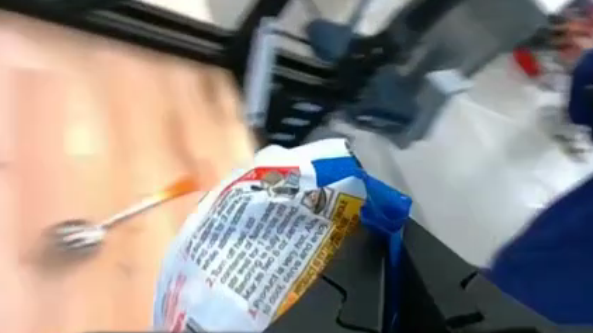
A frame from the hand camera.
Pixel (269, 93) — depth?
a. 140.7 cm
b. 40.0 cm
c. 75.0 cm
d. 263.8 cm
c

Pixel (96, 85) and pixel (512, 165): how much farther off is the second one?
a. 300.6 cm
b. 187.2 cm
a

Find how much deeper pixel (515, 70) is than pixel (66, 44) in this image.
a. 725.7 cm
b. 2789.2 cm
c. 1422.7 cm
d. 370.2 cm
d

